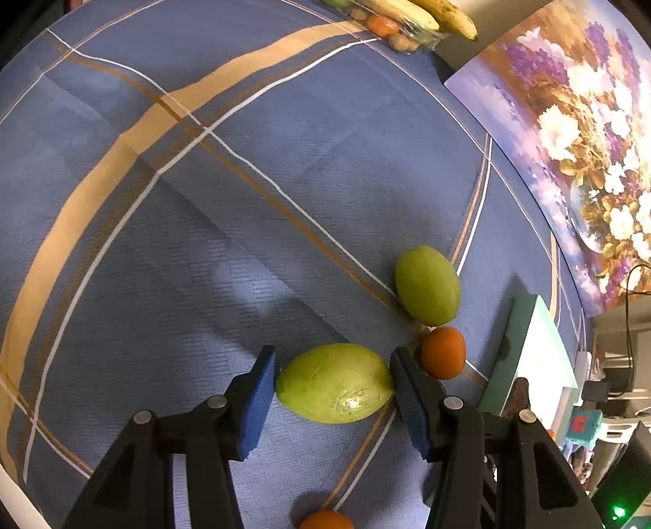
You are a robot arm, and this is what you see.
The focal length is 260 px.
between the green mango located at x=334, y=382 and pixel x=466, y=73 which is further from camera
pixel x=466, y=73

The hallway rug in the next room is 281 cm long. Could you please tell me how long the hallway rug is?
281 cm

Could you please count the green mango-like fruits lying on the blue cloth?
Two green fruits

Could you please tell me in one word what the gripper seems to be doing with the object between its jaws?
Grasping

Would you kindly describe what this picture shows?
A black two-jawed gripper reaches toward a green fruit on a blue striped tablecloth, with other fruit nearby and a floral picture in the background.

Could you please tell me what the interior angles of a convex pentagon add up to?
The interior angles of a convex pentagon add up to 540 degrees.

